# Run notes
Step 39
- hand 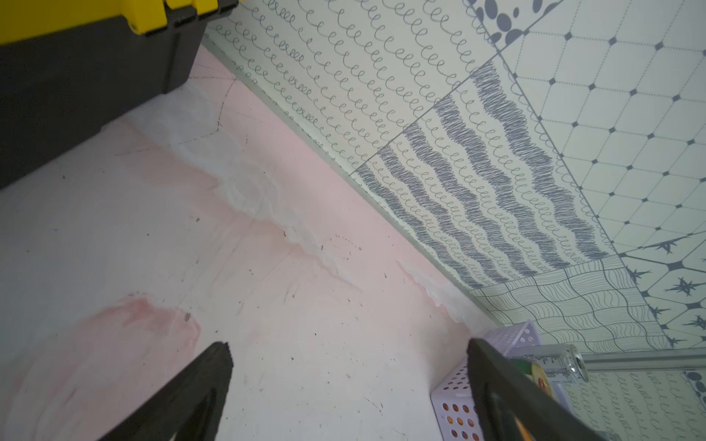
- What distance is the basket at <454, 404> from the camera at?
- about 33.6 cm
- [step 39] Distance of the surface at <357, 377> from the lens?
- about 29.9 cm
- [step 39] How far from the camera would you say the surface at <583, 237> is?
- about 43.8 cm
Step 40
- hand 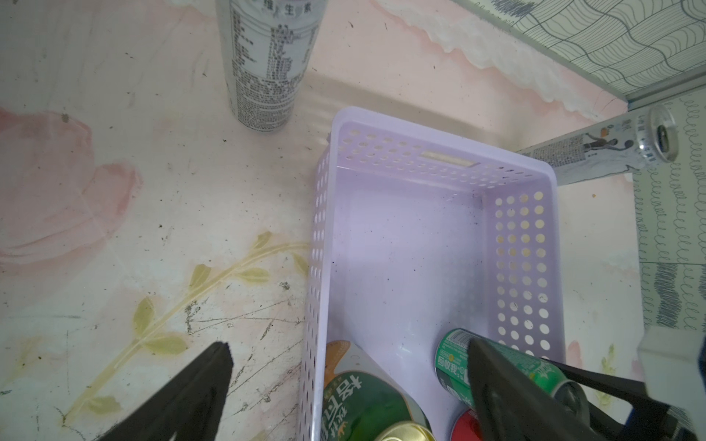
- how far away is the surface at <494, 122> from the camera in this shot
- about 36.6 cm
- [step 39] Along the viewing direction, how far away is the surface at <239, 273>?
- about 25.6 cm
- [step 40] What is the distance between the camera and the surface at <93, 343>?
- about 18.0 cm
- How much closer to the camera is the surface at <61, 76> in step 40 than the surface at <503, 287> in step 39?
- 39.0 cm
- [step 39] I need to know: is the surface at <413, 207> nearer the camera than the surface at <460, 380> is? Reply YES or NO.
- NO
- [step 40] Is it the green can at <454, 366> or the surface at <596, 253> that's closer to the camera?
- the green can at <454, 366>
